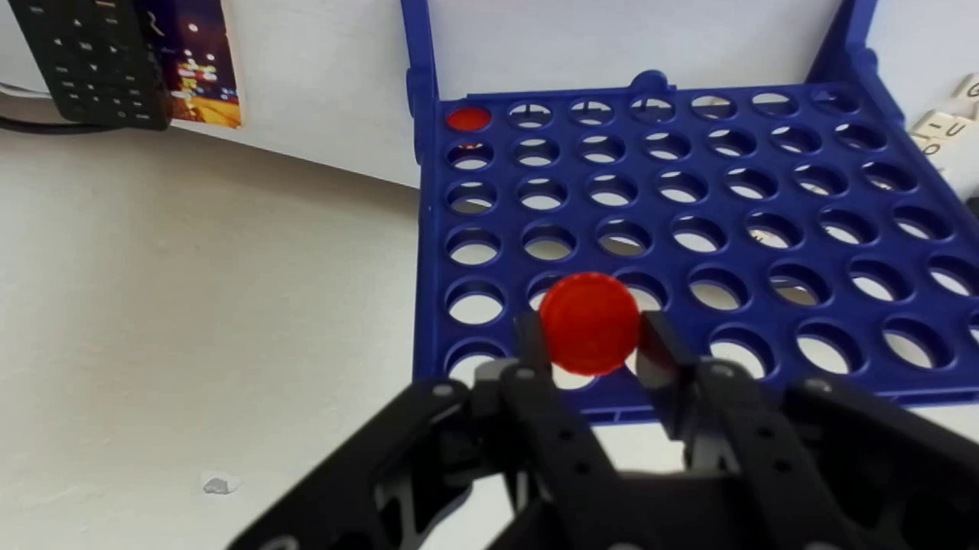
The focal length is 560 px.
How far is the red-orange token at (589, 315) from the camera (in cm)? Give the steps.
Actual size ≈ 3.1 cm
Endpoints: (580, 273), (603, 374)
Size in the image = √((603 - 580)² + (374 - 273)²) = 104 px
Depth = focal length × actual size / size in the image = 560 × 3.1 / 104 = 16.7 cm
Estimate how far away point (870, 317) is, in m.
0.23
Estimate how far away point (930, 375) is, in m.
0.21
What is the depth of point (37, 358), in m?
0.32
